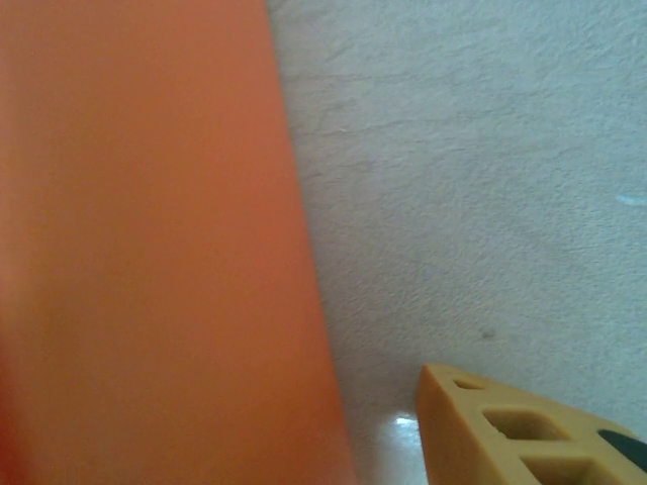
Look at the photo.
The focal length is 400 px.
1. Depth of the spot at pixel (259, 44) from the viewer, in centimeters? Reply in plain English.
The depth of the spot at pixel (259, 44) is 8.9 cm.
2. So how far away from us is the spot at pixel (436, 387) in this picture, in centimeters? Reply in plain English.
In camera coordinates, the spot at pixel (436, 387) has a depth of 8.0 cm.
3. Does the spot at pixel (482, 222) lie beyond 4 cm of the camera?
yes
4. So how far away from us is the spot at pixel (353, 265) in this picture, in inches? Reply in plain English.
In this image, the depth of the spot at pixel (353, 265) is roughly 3.7 in.
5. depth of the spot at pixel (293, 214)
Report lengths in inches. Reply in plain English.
The range from the camera to the spot at pixel (293, 214) is 3.6 in.
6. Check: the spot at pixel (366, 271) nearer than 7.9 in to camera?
yes
